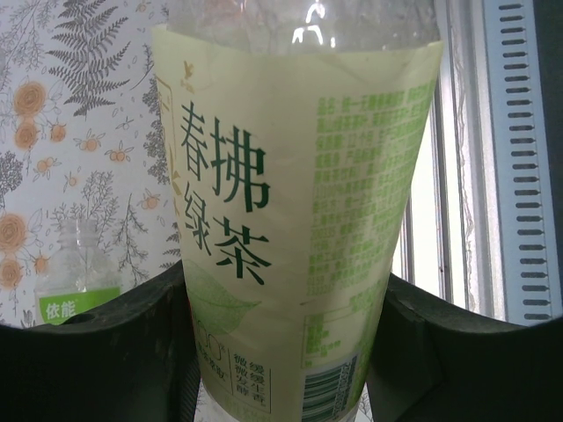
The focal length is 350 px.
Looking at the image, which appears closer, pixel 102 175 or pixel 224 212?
pixel 224 212

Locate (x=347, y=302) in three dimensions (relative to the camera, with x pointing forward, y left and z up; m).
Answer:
(0.069, -0.014, -0.018)

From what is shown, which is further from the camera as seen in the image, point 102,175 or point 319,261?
point 102,175

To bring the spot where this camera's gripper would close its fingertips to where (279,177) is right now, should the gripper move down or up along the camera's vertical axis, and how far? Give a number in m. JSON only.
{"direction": "up", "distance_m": 0.024}

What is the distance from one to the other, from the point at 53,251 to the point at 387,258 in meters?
0.374

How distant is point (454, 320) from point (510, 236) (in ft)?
0.840

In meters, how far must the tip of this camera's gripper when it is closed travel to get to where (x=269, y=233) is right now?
0.090

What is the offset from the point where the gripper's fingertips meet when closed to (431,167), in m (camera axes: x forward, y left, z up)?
(0.147, -0.131, 0.057)

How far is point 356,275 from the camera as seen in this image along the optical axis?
0.220ft

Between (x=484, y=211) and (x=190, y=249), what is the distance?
28.3 cm

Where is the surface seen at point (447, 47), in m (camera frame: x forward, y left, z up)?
(0.307, -0.152, 0.148)

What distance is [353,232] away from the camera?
2.41 inches

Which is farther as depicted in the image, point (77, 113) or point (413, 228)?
point (77, 113)

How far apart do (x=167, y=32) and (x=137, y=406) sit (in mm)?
63

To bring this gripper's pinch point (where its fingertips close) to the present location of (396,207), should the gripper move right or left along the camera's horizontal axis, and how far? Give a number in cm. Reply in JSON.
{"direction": "right", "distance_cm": 2.1}

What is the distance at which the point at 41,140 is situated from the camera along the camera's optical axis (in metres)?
0.366

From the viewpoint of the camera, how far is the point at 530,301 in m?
0.272

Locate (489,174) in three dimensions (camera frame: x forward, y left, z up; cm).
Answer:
(28.8, -17.8, 3.1)

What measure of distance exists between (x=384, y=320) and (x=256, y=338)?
2.8cm

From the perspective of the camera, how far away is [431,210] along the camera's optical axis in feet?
0.959

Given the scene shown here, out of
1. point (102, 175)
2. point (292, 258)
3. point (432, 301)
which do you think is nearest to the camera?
point (292, 258)

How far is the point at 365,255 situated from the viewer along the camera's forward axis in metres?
0.065

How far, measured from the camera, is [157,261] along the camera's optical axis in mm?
327

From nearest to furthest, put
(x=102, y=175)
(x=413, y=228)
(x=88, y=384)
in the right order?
1. (x=88, y=384)
2. (x=413, y=228)
3. (x=102, y=175)

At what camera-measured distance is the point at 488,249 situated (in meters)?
0.281

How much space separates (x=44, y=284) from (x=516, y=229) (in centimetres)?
44.0

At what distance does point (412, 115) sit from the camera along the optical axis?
0.055 metres
